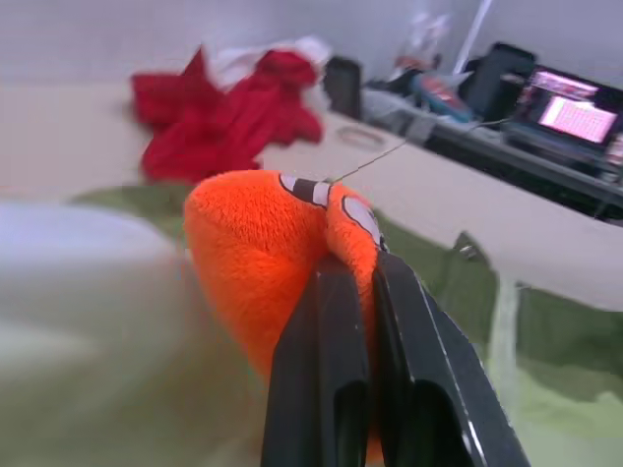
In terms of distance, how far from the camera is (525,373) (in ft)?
0.773

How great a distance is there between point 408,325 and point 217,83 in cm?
44.4

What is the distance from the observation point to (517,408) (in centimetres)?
20.9

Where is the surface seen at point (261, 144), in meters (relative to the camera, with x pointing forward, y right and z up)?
(0.408, -0.053, 0.094)

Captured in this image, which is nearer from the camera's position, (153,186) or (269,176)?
(269,176)

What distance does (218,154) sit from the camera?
36.5 cm

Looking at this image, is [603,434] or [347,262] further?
[603,434]

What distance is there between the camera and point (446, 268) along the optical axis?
0.302 meters

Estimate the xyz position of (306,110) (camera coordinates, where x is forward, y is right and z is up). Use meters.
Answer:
(0.516, -0.007, 0.163)

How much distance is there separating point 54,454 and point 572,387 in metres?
0.267

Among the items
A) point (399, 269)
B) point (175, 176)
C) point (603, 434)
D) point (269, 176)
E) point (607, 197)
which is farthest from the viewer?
point (607, 197)

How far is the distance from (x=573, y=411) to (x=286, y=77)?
0.469 meters

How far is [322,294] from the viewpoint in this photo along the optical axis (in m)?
0.070

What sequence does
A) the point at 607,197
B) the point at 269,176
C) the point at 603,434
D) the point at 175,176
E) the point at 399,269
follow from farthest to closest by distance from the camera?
the point at 607,197
the point at 175,176
the point at 603,434
the point at 269,176
the point at 399,269

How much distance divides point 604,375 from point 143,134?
0.409m

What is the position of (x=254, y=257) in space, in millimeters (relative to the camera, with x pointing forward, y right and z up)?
(99, -14, -6)

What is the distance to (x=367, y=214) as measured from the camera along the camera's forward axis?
0.101 metres

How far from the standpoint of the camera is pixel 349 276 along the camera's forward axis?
0.075m

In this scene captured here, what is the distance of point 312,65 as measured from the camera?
1.792ft

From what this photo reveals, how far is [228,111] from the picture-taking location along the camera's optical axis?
421mm

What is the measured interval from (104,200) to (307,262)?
21.0 centimetres

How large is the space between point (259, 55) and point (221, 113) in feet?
0.512

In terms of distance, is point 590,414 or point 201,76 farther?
point 201,76
